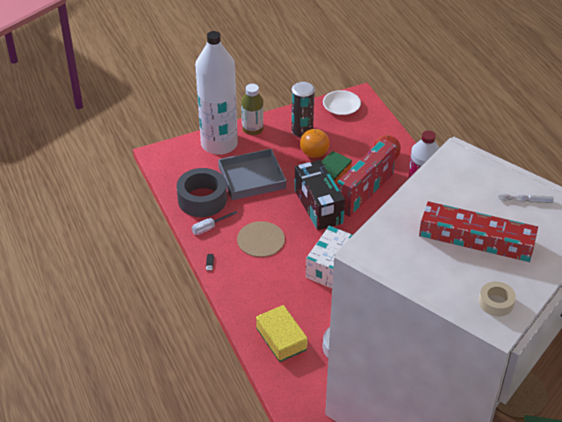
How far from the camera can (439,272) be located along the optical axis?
5.285 feet

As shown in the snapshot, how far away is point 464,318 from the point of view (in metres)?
1.55

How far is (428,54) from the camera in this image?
12.654 ft

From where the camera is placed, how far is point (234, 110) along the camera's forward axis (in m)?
2.39

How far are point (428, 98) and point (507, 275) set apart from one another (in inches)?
84.01

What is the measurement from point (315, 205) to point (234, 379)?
0.77 m

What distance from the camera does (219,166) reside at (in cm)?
241.2

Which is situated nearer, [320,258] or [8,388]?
[320,258]

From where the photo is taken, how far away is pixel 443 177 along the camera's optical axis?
5.788 ft

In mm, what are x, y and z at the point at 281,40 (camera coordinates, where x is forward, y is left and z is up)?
(3914, -2, 641)

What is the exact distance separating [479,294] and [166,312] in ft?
5.13

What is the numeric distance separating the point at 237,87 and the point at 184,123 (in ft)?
0.87

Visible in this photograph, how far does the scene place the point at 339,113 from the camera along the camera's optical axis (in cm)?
253.3

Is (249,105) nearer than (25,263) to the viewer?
Yes

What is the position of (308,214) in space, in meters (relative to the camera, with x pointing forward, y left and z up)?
(2.308, -0.062, -0.007)

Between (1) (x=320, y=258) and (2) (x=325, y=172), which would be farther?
(2) (x=325, y=172)

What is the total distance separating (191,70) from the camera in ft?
12.41
